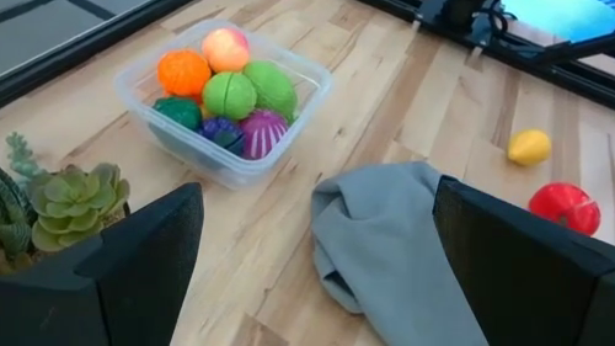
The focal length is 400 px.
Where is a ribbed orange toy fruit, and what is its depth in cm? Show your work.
Position in the image: (183, 69)
Edges: (158, 72), (210, 72)
Span in the image = 210 − 158 = 52 px
Actual span ≈ 5.1 cm
Distance from the camera = focal length × actual span ÷ span in the image = 400 × 5.1 ÷ 52 = 39.2 cm
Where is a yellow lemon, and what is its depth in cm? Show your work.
Position in the image: (530, 143)
Edges: (529, 129), (529, 165)
Span in the image = 165 − 129 = 36 px
Actual span ≈ 4.2 cm
Distance from the camera = focal length × actual span ÷ span in the image = 400 × 4.2 ÷ 36 = 46.7 cm
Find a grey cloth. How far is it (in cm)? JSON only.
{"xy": [386, 273], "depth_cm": 31.2}
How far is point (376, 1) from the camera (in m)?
0.69
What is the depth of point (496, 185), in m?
0.45
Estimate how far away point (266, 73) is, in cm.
42.4
